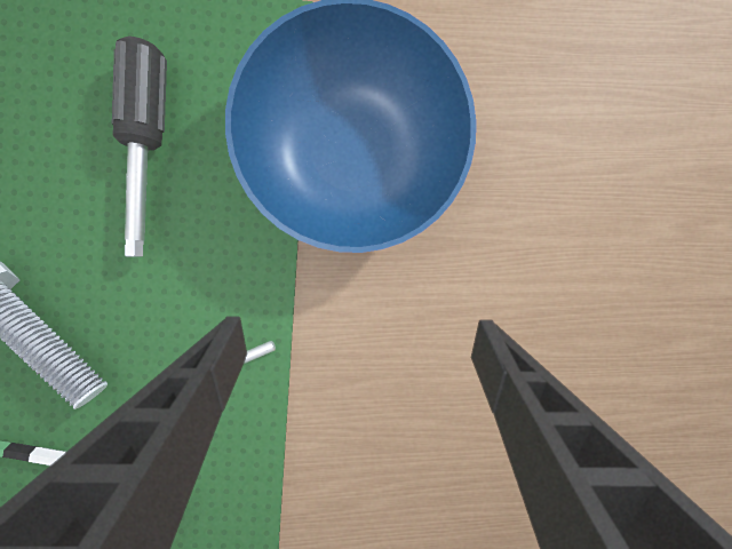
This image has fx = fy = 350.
Prompt: distance from camera to the screwdriver near (137, 124)?
Response: 0.193 meters

Prompt: Figure out whether the spot at pixel (604, 316) or the bolt near (44, 348) is nearer the camera.
Response: The bolt near (44, 348)

Prompt: What is the distance between the camera and the bowl near (350, 125)?
Response: 0.219 meters

Prompt: Distance of the bolt near (44, 348) relative to the bowl near (350, 125)?
Response: 0.220 meters

Prompt: Depth reading at the spot at pixel (223, 476)?
Response: 0.227 meters

Prompt: Tell me the distance from the viewpoint to the spot at pixel (540, 125).
Response: 0.232 meters

Prompt: what depth is the spot at pixel (347, 200) at
Response: 0.221 meters

Prompt: What's the camera's distance to the spot at pixel (357, 145)?
Response: 0.220 meters

